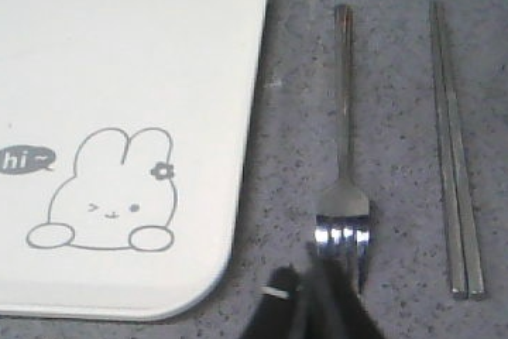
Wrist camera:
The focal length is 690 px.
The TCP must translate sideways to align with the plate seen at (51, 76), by 5.5 in to the left.
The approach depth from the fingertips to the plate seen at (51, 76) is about 10.7 in.
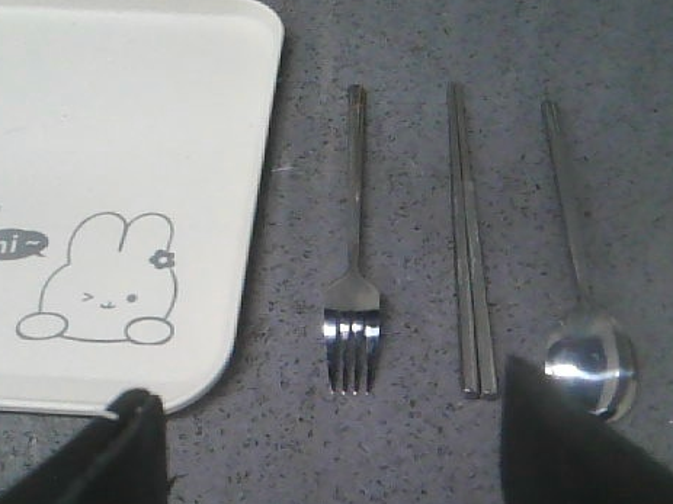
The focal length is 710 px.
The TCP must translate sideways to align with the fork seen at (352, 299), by 0.3 in to the right.
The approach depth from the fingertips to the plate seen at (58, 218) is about 9.1 in.
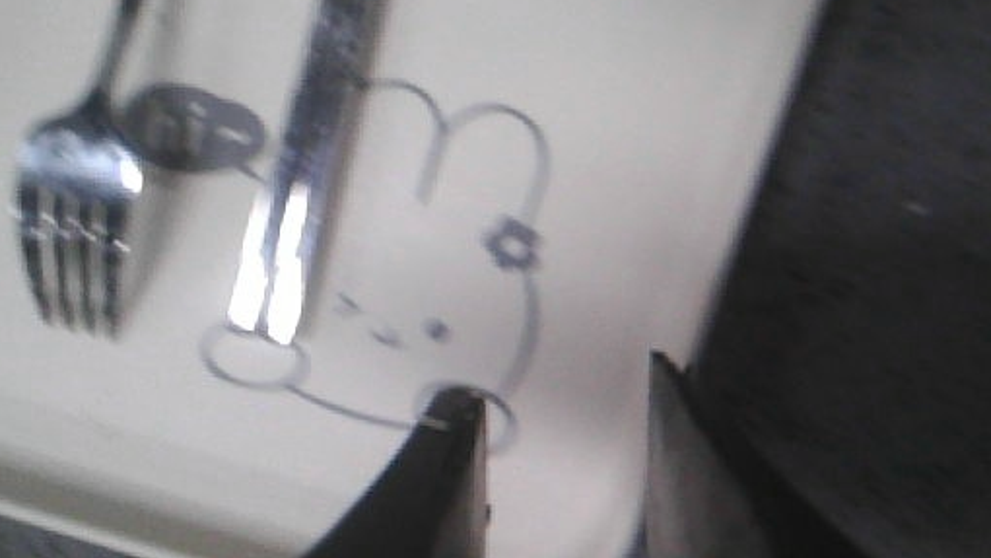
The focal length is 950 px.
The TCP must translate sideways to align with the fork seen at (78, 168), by 4.0 in to the left.
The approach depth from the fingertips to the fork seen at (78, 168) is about 3.5 in.
